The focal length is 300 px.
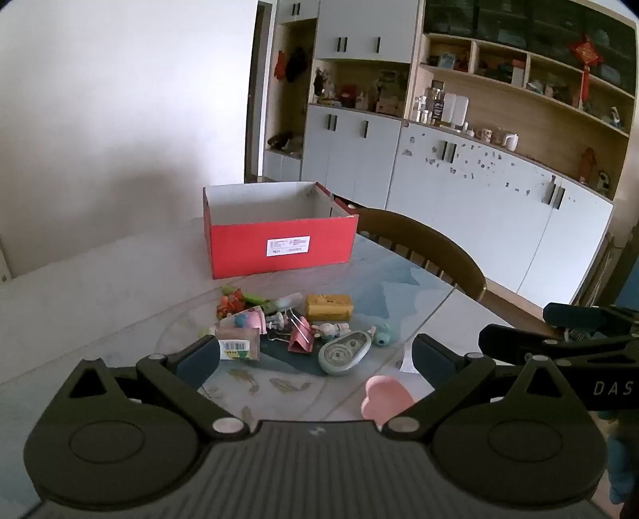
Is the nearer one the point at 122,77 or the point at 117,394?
the point at 117,394

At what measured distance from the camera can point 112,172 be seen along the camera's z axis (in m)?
0.983

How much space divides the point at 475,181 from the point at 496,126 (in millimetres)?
533

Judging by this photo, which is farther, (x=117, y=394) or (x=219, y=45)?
(x=219, y=45)

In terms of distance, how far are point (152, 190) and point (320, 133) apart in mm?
1771

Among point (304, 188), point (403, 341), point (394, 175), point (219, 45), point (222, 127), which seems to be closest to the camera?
point (403, 341)

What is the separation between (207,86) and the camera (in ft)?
3.628

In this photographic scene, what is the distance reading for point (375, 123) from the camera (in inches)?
83.60

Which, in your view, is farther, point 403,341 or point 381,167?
point 381,167

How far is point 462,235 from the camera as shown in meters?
1.957

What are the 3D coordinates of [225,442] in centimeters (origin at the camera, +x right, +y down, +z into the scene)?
(-1.9, 3.7, 5.3)

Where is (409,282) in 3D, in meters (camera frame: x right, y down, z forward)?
(0.184, 0.032, 0.580)

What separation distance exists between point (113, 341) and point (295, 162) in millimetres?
2753

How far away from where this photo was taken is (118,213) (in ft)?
3.551

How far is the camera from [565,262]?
1.455 m

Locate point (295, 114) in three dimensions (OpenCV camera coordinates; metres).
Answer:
(-0.237, -1.665, 2.970)

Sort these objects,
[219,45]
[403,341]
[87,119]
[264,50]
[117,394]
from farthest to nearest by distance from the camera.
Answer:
[264,50]
[219,45]
[87,119]
[403,341]
[117,394]

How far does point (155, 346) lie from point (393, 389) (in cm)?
32.6

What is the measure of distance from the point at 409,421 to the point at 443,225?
220.2 centimetres

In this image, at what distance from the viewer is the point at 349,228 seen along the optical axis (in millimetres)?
563

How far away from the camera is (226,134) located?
1.314 meters

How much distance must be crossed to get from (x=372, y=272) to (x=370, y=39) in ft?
7.196

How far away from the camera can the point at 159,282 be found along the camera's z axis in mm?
488
